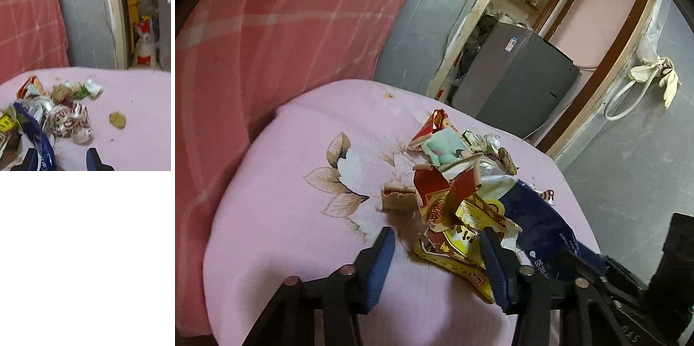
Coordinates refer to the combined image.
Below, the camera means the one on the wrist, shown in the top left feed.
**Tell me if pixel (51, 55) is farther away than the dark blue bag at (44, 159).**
yes

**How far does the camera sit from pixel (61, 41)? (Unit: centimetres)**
Around 64.4 centimetres.

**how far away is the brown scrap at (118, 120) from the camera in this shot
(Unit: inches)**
That's 7.2 inches.

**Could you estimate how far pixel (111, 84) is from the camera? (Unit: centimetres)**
That's 27.1 centimetres.

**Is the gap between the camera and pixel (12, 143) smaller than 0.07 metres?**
no

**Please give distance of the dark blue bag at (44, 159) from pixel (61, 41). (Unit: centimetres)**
60.0 centimetres or so.

